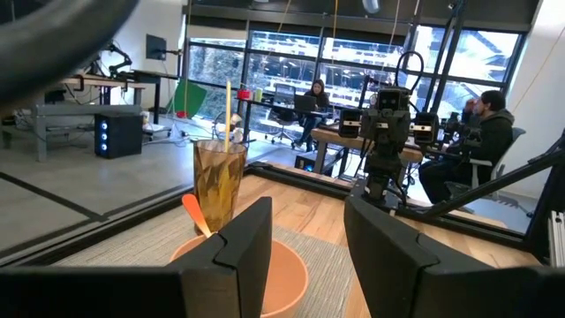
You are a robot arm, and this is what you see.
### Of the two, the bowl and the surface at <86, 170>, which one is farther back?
The surface at <86, 170>

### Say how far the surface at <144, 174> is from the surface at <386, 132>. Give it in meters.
2.81 m

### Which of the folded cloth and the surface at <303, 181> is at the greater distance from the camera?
The camera can't see the folded cloth from here.

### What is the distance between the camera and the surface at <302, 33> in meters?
4.61 m

